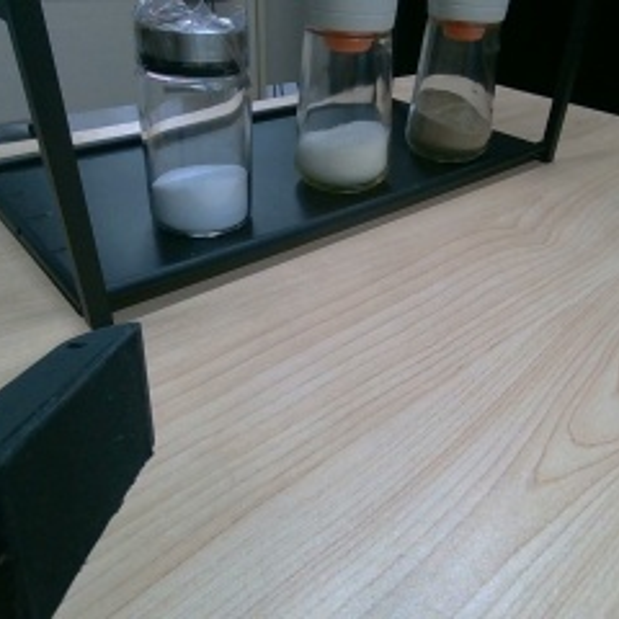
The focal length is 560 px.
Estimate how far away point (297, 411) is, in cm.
22.6
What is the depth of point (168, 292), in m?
0.29
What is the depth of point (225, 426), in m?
0.22
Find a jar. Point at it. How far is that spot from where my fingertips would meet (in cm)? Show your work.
Where the fingertips would meet: at (393, 347), depth ≈ 11.4 cm
Jar: at (450, 122), depth ≈ 43.3 cm
Forward = object depth - fingertip depth = 43.3 - 11.4 = 31.9 cm
Right of the fingertips ≈ 7.1 cm
Down from the fingertips ≈ -15.3 cm
Total distance = sqrt(forward^2 + right^2 + down^2) = sqrt(31.9^2 + 7.1^2 + (-15.3)^2) = 36.1 cm
